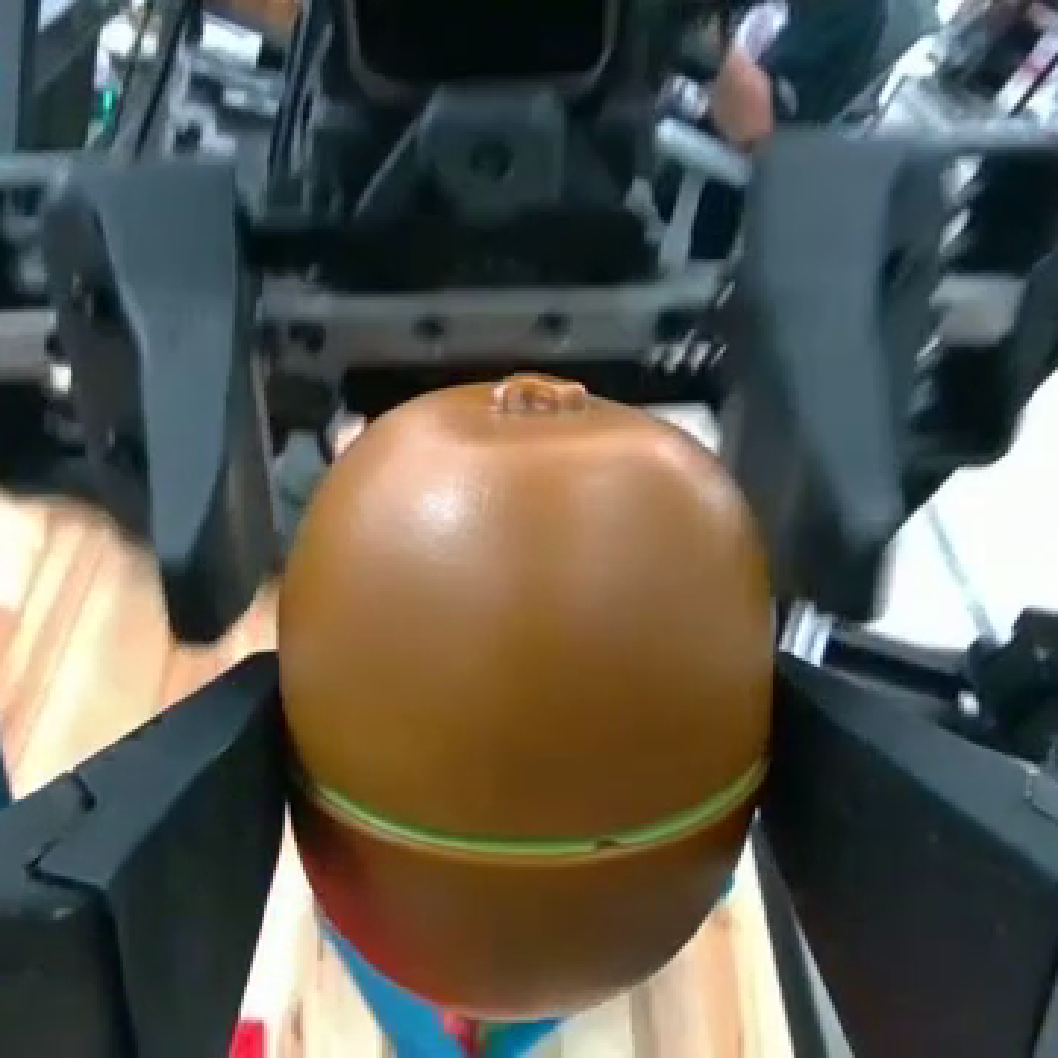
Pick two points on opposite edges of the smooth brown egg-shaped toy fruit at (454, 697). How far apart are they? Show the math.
Real size ~ 4.6 cm
Edge pixels: (283, 697), (768, 697)
Apparent size = 768 - 283 = 485 px
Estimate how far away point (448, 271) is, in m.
0.169
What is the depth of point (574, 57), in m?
0.169
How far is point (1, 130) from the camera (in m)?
1.550
